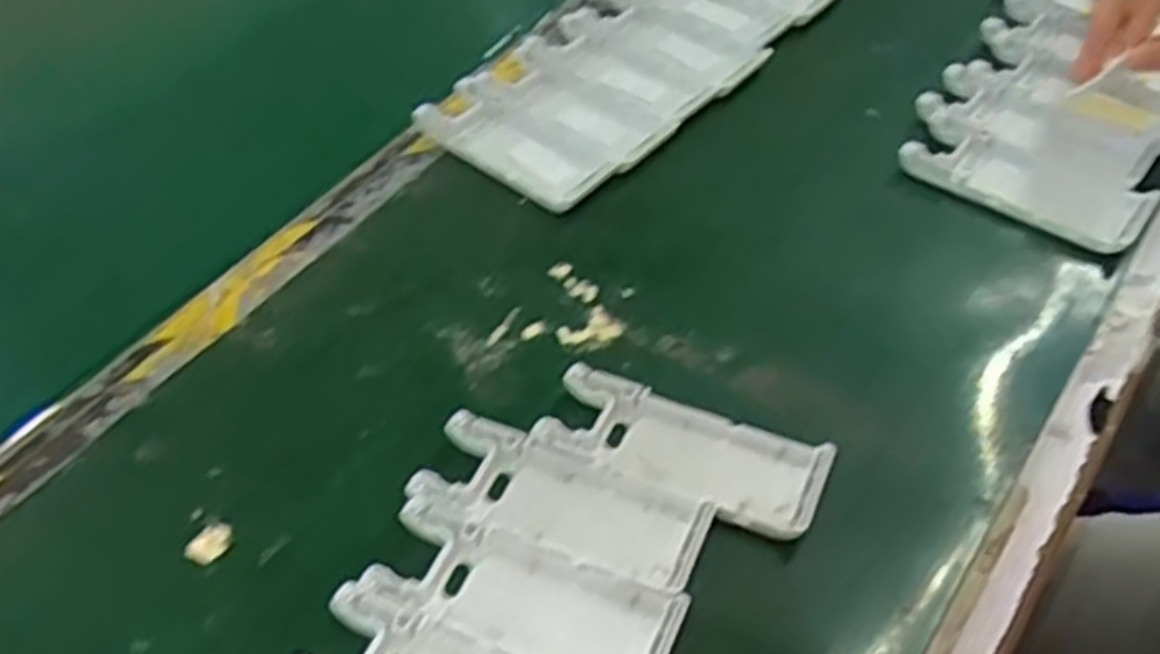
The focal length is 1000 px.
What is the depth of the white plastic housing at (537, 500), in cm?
35.9
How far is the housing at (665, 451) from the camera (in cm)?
37.3
